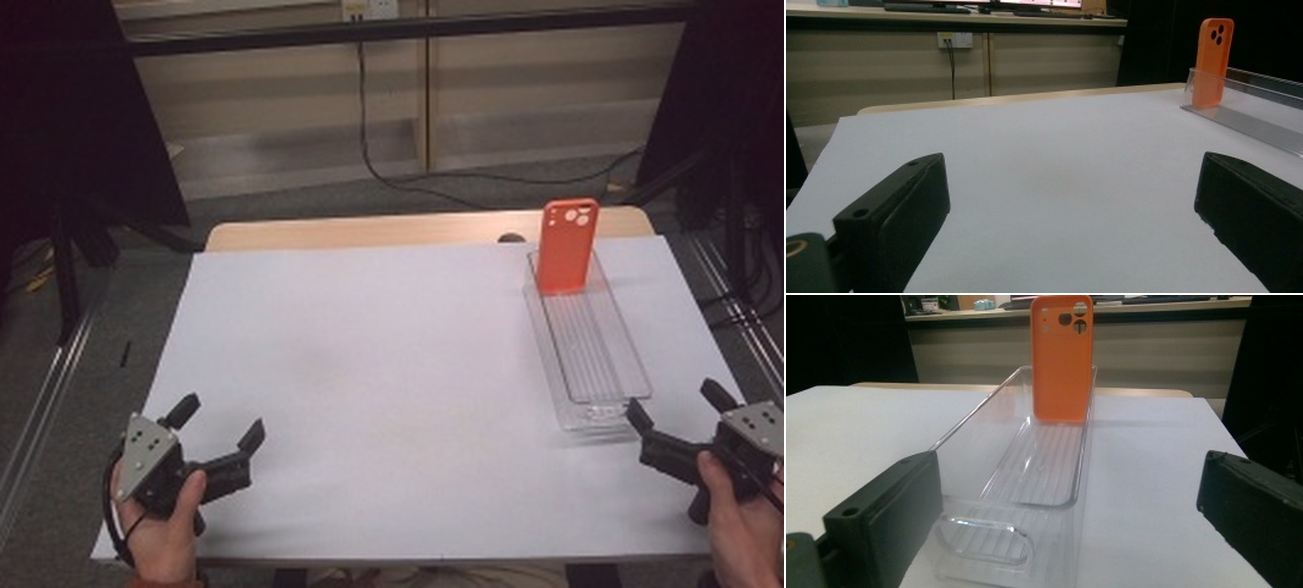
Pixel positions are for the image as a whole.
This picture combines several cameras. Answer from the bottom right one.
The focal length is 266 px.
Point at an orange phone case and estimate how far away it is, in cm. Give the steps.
Position in the image: (1062, 360)
Edges: (1031, 359), (1092, 359)
Span in the image = 1092 - 1031 = 61 px
Physical span ≈ 7.7 cm
Distance = focal length * physical span / span in the image = 266 * 7.7 / 61 = 33.6 cm
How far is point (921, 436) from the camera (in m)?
0.357
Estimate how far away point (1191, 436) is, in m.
0.315
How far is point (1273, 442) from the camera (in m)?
1.116
